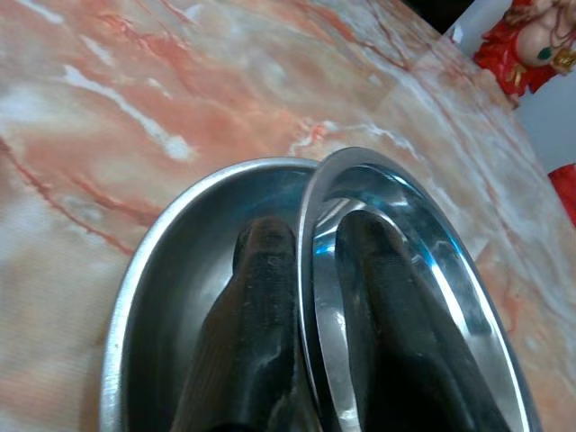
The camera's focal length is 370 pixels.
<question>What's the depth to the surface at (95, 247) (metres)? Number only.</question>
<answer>0.140</answer>
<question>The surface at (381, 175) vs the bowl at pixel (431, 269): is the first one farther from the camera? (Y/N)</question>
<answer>N.</answer>
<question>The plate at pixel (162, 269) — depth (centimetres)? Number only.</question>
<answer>12.3</answer>
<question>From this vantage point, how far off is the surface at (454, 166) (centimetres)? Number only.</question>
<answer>38.5</answer>
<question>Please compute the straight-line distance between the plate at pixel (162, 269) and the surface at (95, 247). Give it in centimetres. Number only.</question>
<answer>3.7</answer>
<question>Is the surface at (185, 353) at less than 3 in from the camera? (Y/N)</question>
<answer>N.</answer>
